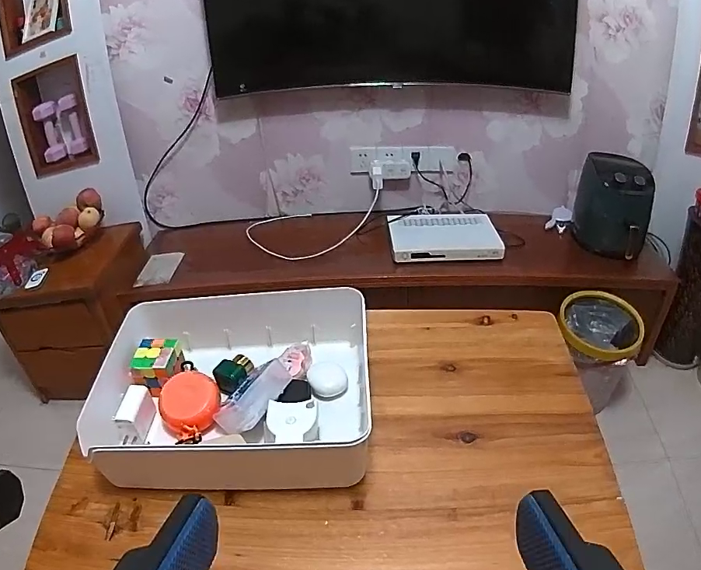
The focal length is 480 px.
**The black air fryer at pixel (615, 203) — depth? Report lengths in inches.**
49.1 in

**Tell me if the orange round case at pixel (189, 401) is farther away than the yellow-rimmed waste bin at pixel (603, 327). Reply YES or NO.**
NO

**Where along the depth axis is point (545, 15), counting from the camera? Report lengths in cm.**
116.2 cm

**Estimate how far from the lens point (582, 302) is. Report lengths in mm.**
1273 mm

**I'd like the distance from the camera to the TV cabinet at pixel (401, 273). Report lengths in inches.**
51.3 in

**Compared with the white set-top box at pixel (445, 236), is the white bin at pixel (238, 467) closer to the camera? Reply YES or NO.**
YES

